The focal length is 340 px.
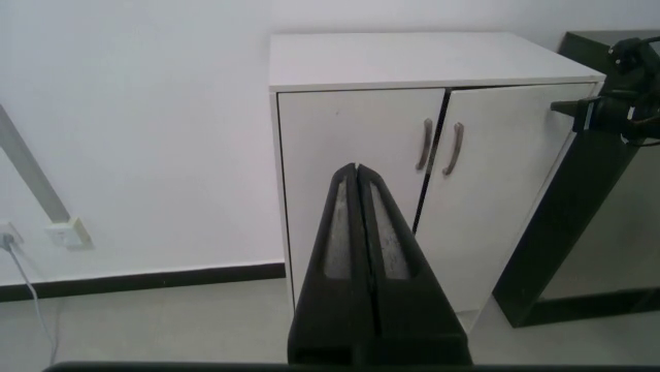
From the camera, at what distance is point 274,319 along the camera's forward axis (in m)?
0.97

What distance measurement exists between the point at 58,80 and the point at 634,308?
5.221 feet

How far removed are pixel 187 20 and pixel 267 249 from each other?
622 mm

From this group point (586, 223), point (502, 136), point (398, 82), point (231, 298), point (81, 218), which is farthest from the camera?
point (231, 298)

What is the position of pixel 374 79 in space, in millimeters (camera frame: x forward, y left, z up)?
(445, -60, 144)

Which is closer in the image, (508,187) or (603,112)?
(603,112)

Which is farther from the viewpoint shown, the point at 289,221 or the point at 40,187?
the point at 40,187

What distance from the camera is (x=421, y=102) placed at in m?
0.47

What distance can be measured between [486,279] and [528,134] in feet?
1.27

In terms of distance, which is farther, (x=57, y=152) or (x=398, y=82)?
(x=57, y=152)

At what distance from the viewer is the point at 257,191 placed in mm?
862

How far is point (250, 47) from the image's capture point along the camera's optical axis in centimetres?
65.3

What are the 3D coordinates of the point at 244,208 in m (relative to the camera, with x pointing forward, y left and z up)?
(0.890, 0.221, -0.049)

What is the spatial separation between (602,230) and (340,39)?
2.222ft

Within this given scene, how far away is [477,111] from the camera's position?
0.49 metres

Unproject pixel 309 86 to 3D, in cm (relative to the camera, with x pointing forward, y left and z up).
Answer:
(43.0, 2.4, 13.1)

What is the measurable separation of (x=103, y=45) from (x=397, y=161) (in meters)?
0.57

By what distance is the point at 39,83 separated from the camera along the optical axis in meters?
0.64

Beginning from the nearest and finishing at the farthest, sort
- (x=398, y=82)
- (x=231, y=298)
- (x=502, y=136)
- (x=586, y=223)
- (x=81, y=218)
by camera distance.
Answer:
(x=398, y=82) → (x=502, y=136) → (x=586, y=223) → (x=81, y=218) → (x=231, y=298)

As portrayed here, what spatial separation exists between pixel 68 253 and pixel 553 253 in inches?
48.44

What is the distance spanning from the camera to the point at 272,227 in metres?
0.94

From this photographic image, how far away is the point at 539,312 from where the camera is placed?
3.046 ft

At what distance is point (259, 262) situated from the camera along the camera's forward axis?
1.03 m
